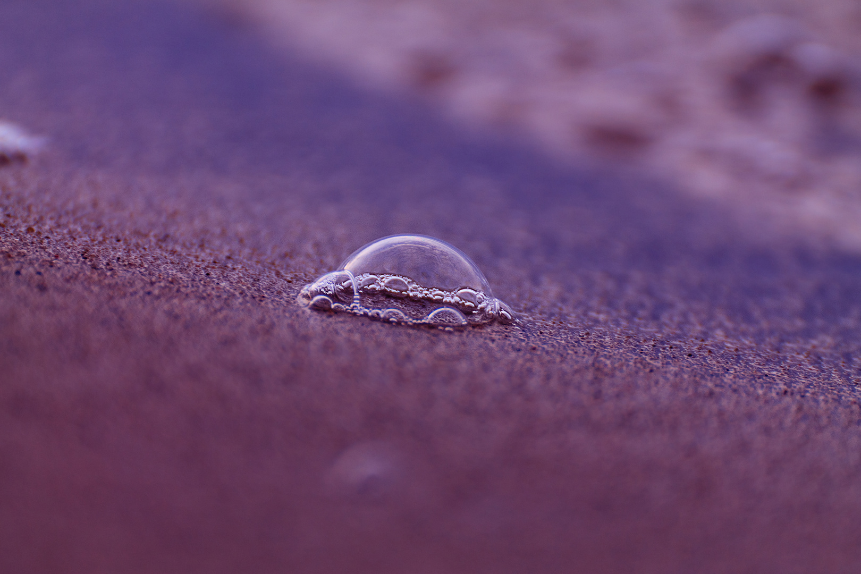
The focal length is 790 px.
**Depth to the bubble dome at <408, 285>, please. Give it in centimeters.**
Depth: 11.5 cm.

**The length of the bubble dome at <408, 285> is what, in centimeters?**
About 3.0 cm.

